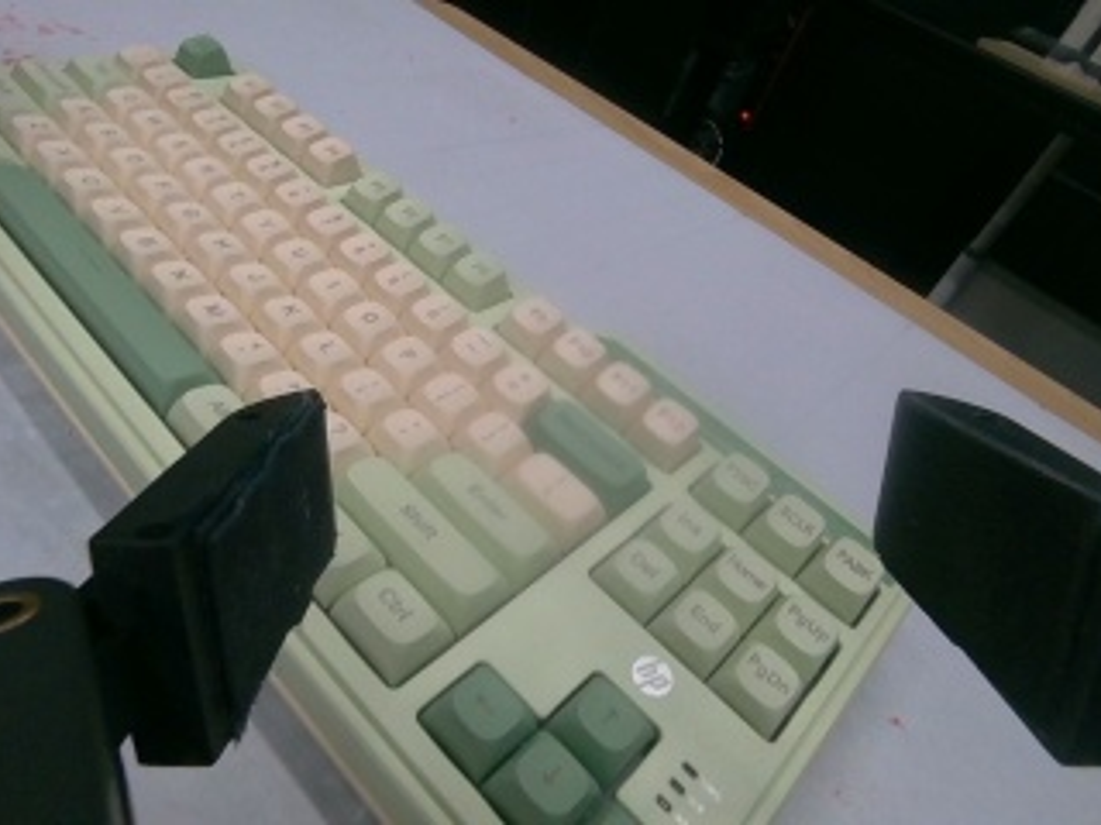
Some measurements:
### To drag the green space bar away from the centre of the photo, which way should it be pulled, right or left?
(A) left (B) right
A

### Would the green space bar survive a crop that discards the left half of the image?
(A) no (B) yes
A

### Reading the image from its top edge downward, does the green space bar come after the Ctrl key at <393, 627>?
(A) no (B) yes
A

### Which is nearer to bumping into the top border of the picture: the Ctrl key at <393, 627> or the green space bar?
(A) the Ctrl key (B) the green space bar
B

